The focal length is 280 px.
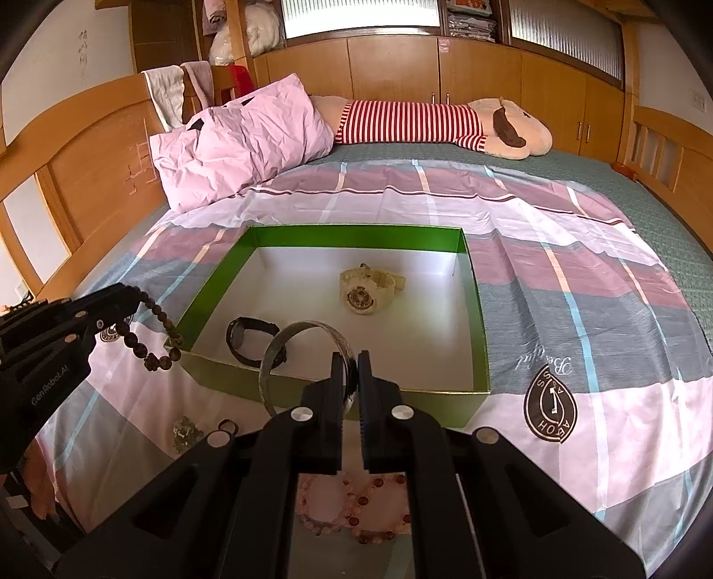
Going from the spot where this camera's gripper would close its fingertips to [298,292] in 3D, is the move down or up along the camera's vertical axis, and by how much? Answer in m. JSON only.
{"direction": "up", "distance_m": 0.035}

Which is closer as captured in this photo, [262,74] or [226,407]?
[226,407]

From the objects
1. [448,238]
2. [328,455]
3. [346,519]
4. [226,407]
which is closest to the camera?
[328,455]

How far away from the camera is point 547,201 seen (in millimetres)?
496

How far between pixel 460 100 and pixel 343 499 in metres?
1.34

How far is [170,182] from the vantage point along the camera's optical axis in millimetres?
581

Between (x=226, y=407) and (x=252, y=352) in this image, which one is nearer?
(x=226, y=407)

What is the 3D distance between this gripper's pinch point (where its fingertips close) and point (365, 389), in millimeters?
36

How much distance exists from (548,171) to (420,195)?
557 millimetres

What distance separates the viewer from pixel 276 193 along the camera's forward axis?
0.61m

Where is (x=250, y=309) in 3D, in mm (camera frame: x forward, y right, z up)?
(339, -131, -24)

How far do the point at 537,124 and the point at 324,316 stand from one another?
107.4 centimetres

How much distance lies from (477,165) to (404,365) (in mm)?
616

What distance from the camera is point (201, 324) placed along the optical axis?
26.7cm

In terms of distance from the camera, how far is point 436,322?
0.967 ft

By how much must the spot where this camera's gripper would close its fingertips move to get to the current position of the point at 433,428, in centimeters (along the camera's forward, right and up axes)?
(-5.8, 2.3, -0.4)

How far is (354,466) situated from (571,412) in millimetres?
217

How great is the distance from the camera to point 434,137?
2.790 feet

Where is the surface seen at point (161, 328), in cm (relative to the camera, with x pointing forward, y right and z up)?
(32.4, -27.4, -5.4)

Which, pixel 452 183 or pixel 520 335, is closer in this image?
pixel 520 335

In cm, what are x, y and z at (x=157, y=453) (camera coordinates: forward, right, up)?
(19.5, -20.3, -17.0)

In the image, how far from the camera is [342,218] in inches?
19.27

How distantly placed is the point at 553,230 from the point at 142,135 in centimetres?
104.1

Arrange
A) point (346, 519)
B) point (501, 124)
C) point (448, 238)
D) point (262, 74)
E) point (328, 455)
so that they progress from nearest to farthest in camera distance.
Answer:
point (328, 455), point (346, 519), point (448, 238), point (501, 124), point (262, 74)

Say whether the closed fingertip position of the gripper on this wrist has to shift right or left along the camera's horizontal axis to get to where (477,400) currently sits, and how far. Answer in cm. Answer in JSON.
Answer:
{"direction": "right", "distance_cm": 8.5}

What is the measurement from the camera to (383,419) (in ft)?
0.26

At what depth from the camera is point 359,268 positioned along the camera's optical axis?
33.8 centimetres
